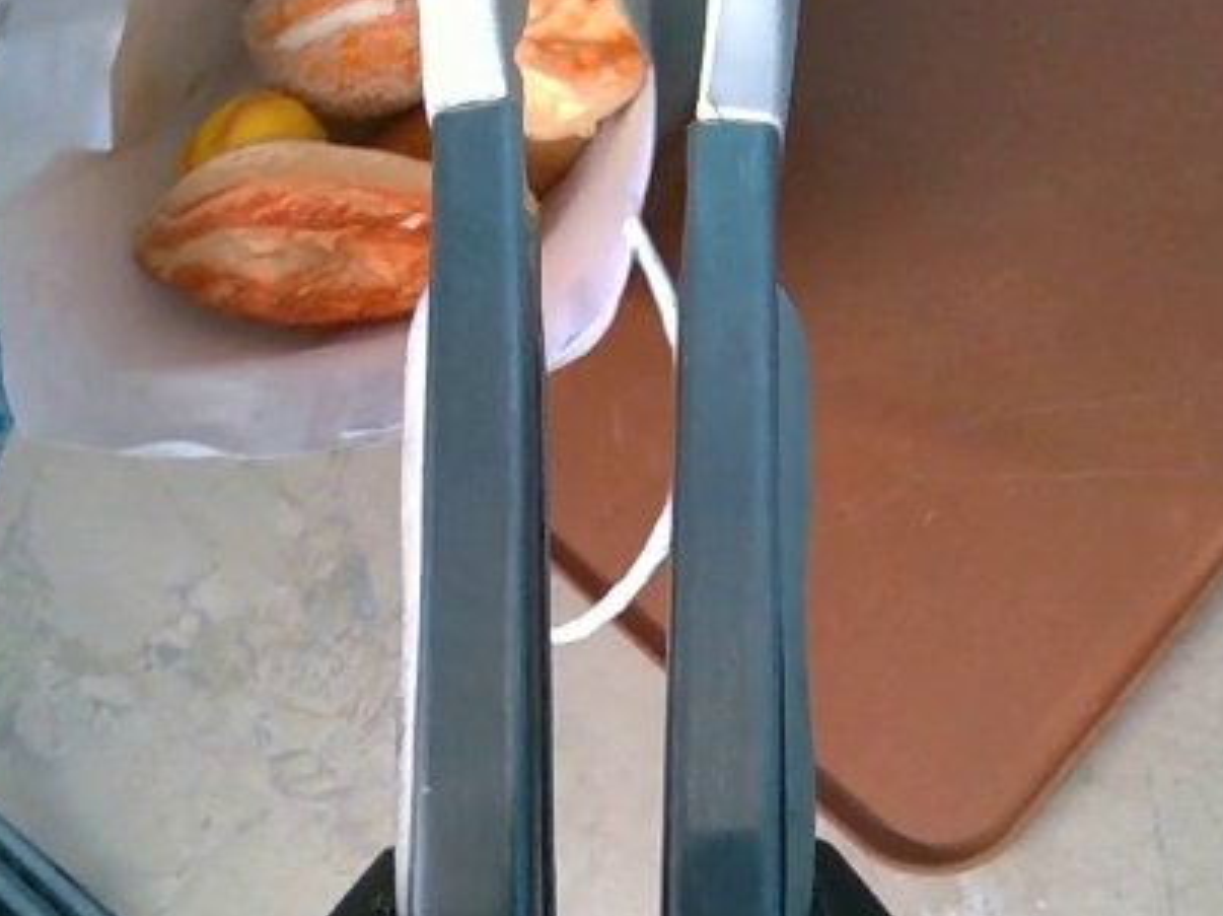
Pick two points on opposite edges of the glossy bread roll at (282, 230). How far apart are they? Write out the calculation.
Physical size ≈ 5.8 cm
Endpoints: (279, 324), (285, 144)
Size in pixels = √((285 - 279)² + (324 - 144)²) = 180 px
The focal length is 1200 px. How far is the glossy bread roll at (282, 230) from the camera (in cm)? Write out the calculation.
Distance = focal length · physical size / size in pixels = 1200 · 5.8 / 180 = 38.7 cm
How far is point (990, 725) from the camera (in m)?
0.364
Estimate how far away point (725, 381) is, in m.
0.088
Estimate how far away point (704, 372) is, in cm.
8.8
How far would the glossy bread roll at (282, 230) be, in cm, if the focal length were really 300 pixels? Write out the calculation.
Distance = focal length · physical size / size in pixels = 300 · 5.8 / 180 = 9.7 cm
